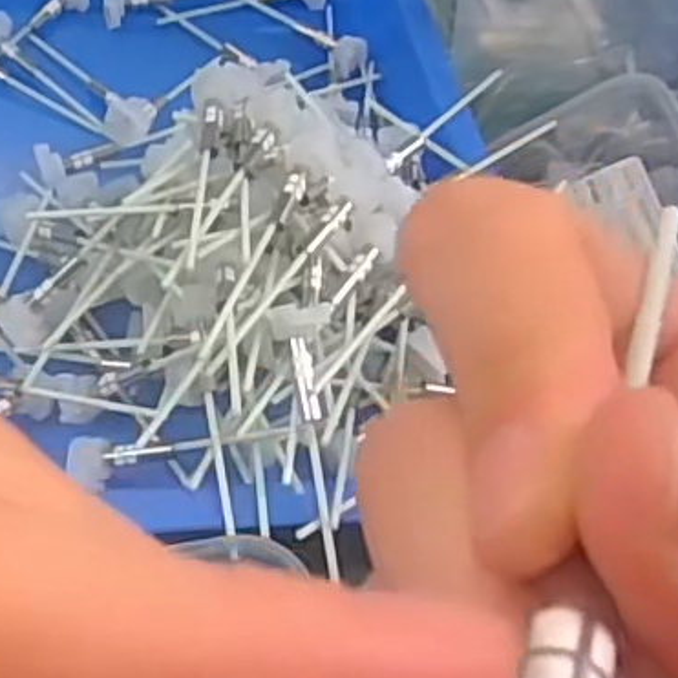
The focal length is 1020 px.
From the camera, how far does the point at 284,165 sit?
343 millimetres

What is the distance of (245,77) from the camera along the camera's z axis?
0.353 meters

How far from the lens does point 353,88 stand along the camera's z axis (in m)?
0.474

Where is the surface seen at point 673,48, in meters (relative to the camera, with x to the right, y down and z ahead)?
(0.165, -0.148, 0.536)

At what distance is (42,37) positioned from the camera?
1.515 ft

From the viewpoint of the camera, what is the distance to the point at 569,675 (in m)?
0.081

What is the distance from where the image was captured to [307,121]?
35.1 cm

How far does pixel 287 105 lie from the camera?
35.2 centimetres

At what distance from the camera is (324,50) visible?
489 millimetres

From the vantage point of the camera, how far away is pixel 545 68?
476mm
